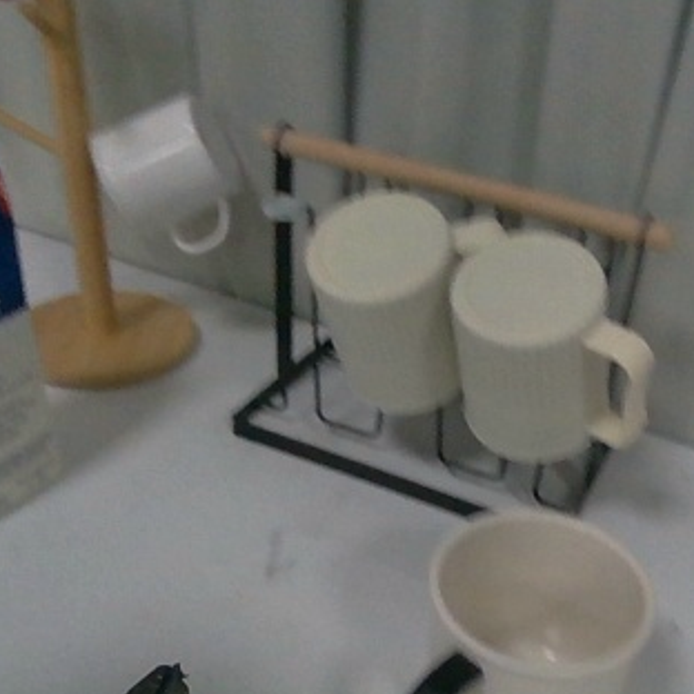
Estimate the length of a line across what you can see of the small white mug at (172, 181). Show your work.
Actual size ≈ 7.6 cm
Edges: (116, 208), (231, 155)
Apparent size = √((231 − 116)² + (208 − 155)²) = 127 px
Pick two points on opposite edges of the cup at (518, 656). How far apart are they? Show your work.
Actual size ≈ 7.4 cm
Edges: (442, 639), (624, 680)
Apparent size = √((624 − 442)² + (680 − 639)²) = 187 px
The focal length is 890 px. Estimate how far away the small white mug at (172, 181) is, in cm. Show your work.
Distance = focal length × actual size / apparent size = 890 × 7.6 / 127 = 53.3 cm
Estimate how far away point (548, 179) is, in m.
0.501
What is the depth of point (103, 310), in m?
0.605
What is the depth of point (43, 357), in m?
0.598
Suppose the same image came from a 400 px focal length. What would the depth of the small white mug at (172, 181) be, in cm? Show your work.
Distance = focal length × actual size / apparent size = 400 × 7.6 / 127 = 23.9 cm
